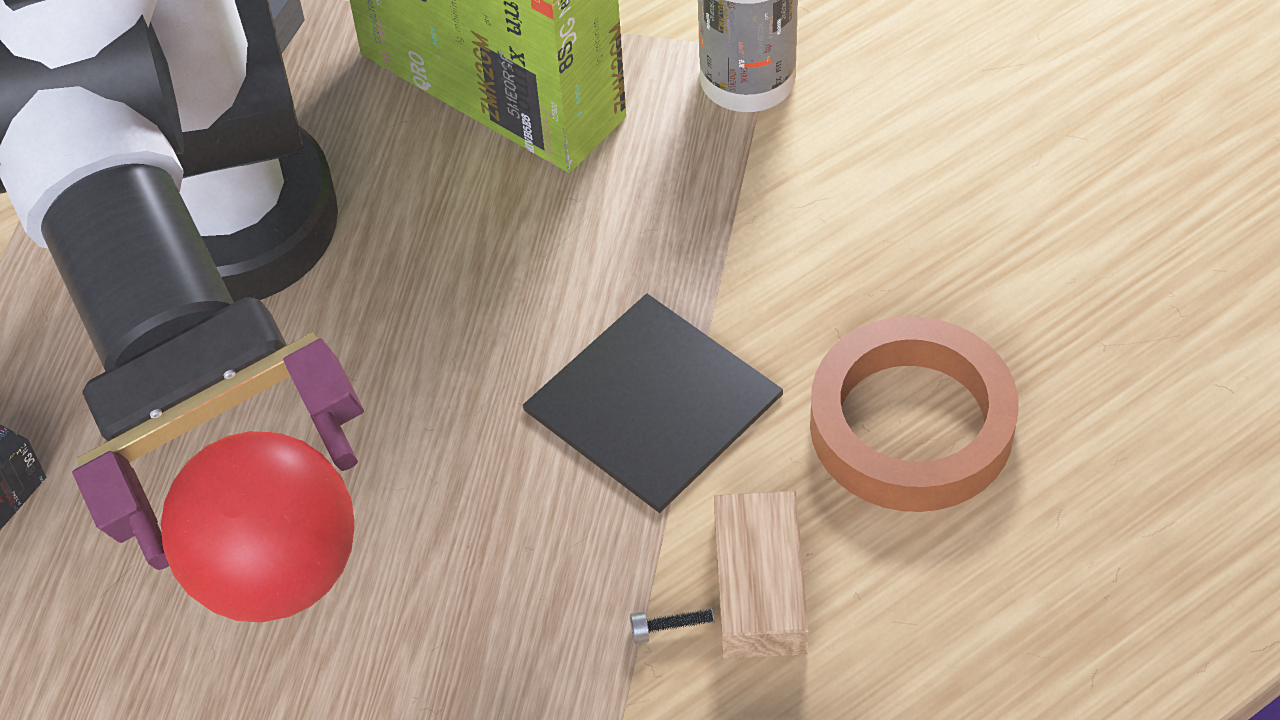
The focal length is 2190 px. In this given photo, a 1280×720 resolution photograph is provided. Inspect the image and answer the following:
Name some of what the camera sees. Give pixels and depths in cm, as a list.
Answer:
- block (760, 575): 106.8 cm

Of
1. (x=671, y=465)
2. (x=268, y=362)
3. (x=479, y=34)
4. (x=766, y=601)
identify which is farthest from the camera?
(x=479, y=34)

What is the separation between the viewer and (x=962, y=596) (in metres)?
1.086

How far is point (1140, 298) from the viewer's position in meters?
1.187

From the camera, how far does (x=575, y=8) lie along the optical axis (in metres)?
1.164

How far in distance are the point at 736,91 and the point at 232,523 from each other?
512 mm

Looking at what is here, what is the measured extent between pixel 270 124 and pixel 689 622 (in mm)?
331

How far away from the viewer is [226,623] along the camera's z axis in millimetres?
1093

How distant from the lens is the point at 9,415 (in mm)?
1172

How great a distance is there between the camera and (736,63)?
124.3cm

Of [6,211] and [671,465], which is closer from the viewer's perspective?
[671,465]

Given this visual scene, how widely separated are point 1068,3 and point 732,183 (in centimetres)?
24.5

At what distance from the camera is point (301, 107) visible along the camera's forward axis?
4.238ft

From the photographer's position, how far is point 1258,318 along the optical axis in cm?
117.6

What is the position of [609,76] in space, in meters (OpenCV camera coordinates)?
(-0.017, -0.160, 1.234)

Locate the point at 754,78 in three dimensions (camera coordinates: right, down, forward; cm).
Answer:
(6.5, -16.1, 125.2)

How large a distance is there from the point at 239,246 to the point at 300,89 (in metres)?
0.151

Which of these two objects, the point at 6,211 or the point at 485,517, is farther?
the point at 6,211
